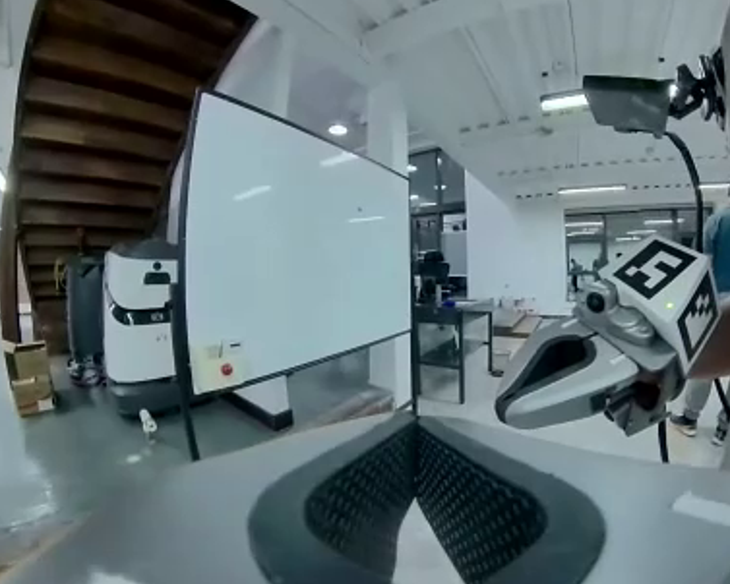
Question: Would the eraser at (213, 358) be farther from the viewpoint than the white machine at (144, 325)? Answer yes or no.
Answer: No.

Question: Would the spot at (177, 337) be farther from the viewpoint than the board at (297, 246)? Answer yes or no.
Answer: No.

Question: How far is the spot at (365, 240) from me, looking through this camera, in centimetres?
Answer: ~132.8cm.

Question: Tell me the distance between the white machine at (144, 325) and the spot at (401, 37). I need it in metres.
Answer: ~2.379m.

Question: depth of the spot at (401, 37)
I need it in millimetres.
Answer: ~1480mm.

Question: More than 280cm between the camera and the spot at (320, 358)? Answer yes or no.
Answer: No.

